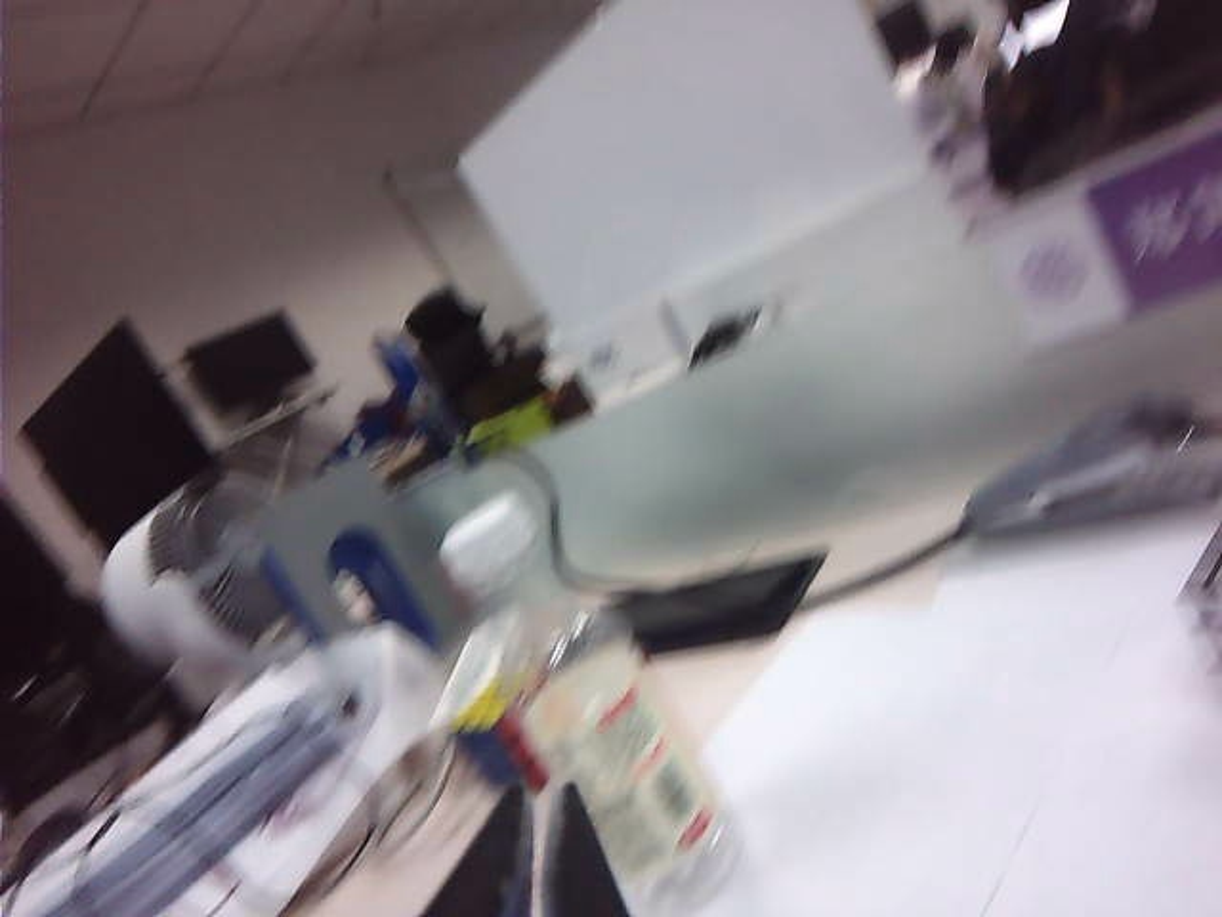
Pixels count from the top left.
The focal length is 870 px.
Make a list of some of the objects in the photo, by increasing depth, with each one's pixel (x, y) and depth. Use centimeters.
1. white paper sheet: [1043, 738]; 38.4 cm
2. clear plastic bottle: [587, 707]; 38.9 cm
3. purple and white sign: [1159, 222]; 49.0 cm
4. white fan: [186, 589]; 98.3 cm
5. black monitor: [111, 436]; 154.1 cm
6. black monitor: [252, 365]; 410.2 cm

